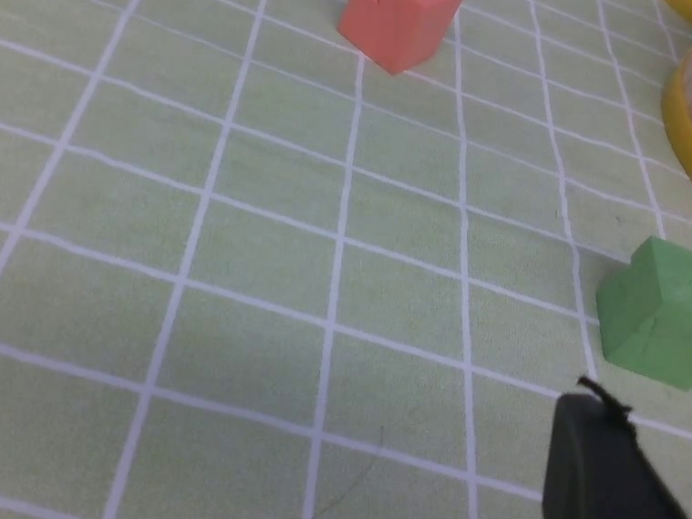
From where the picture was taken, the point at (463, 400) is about 10 inches away.
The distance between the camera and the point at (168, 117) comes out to 11 inches.
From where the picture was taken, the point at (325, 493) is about 9 inches away.
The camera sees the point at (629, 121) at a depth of 17 inches.
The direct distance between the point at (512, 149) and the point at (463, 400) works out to 6 inches.
